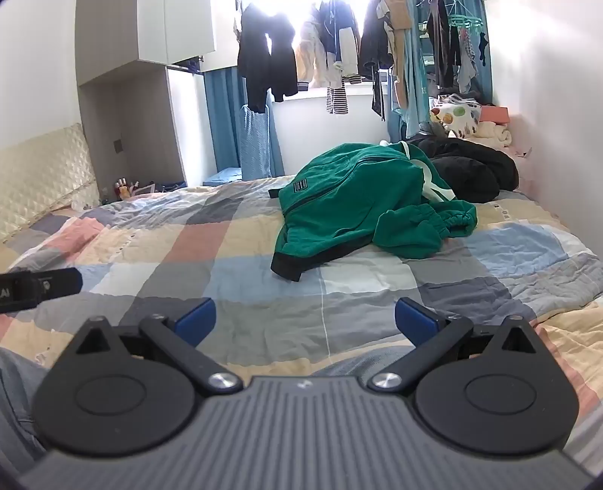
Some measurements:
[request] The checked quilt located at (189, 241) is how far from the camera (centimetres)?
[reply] 75.8 cm
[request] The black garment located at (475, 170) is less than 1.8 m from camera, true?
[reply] yes
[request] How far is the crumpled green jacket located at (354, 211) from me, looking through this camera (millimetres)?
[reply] 663 mm
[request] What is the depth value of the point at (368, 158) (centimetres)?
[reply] 67.6 cm
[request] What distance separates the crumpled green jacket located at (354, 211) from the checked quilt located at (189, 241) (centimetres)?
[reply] 47.0 cm
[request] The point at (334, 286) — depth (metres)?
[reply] 0.512 m
